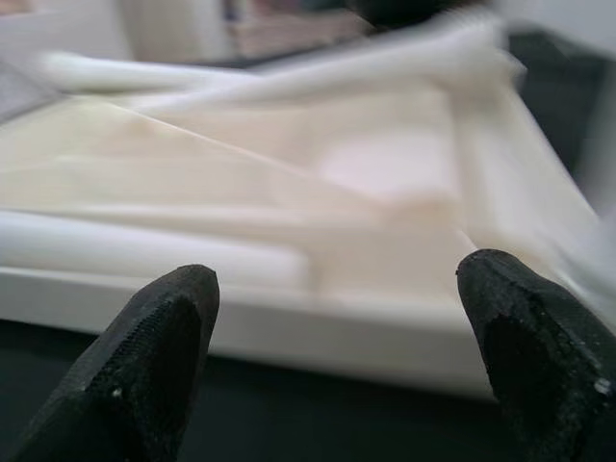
Estimate the distance between the camera and point (489, 308). -> 83 mm
Give the 3D distance separating point (524, 299) and point (523, 310). -> 2 mm
Say the depth of point (192, 383). -> 79 mm
Distance of point (175, 448) from the lens? -> 71 mm
